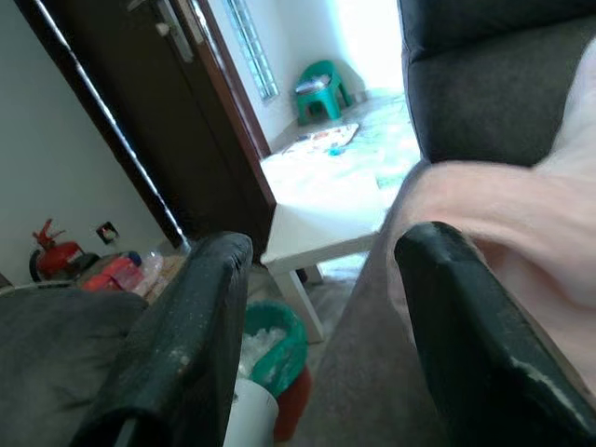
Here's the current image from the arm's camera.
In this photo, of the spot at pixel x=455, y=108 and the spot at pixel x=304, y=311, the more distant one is the spot at pixel x=304, y=311.
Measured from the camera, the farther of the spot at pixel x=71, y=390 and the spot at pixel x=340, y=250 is the spot at pixel x=340, y=250.
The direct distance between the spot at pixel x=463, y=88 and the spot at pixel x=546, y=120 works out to 12.3 cm.
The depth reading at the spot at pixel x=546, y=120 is 52.4 cm.
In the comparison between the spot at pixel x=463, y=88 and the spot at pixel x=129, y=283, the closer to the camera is the spot at pixel x=463, y=88.
